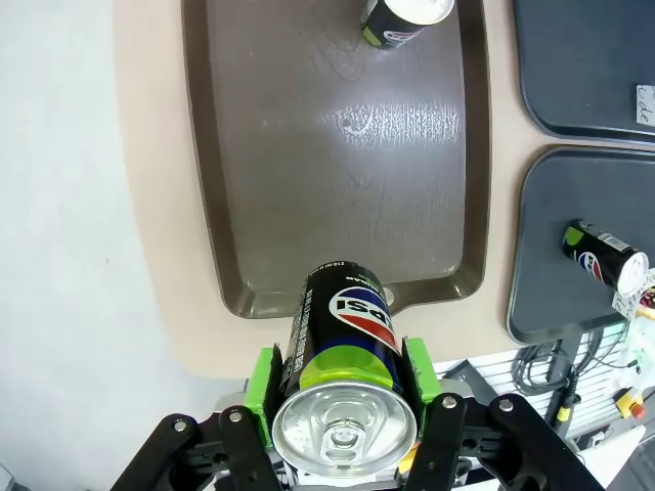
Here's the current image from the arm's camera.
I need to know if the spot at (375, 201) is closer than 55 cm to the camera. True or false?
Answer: true
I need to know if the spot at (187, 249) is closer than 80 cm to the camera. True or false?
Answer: true
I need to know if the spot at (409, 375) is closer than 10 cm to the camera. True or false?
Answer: false
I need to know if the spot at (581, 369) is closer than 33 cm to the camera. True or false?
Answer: false
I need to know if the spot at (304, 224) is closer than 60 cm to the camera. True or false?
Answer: true
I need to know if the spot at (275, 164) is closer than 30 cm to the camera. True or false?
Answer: false
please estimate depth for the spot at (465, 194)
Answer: approximately 37.6 cm
